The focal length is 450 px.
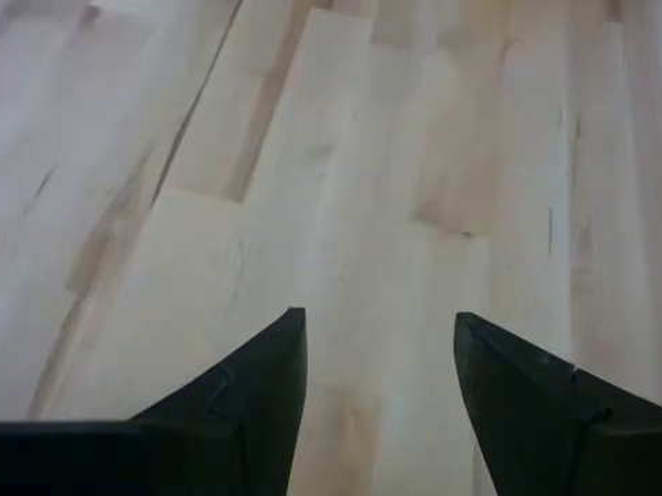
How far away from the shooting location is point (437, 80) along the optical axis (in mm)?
294

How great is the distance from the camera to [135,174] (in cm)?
24.2

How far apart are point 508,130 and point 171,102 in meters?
0.21

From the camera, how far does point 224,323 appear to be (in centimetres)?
21.4

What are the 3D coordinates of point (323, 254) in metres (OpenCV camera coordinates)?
(-0.004, 0.003, 0.235)

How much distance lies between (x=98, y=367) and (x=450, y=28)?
304 millimetres

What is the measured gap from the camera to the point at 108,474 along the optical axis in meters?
0.04

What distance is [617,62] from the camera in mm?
317

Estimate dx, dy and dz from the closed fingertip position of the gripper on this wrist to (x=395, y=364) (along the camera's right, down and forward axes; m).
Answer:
(0.018, 0.036, 0.107)

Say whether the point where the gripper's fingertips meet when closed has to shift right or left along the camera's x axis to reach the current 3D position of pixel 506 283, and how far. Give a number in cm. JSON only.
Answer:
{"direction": "right", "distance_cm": 8.2}

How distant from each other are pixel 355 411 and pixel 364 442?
14 millimetres

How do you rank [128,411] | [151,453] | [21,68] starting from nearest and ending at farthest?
[151,453], [128,411], [21,68]

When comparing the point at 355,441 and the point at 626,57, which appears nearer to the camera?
the point at 355,441

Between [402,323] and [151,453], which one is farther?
[402,323]

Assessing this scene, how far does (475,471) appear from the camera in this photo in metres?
0.20

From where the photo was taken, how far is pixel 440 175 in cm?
26.3

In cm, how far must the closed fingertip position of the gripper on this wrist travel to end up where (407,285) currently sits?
12.7

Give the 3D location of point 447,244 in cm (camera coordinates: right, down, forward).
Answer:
(6.4, -0.2, 24.5)

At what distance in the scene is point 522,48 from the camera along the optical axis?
314 mm

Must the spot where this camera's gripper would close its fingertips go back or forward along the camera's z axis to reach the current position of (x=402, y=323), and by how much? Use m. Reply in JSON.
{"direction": "forward", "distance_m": 0.116}

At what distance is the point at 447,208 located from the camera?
0.25 metres

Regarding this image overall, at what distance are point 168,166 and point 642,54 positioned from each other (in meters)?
0.34

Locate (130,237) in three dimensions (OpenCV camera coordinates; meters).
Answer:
(-0.101, -0.005, 0.227)

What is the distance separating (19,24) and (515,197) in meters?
0.31

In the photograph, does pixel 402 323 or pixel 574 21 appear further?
pixel 574 21

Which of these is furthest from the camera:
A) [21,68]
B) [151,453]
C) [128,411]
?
[21,68]

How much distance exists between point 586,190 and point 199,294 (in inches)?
9.21
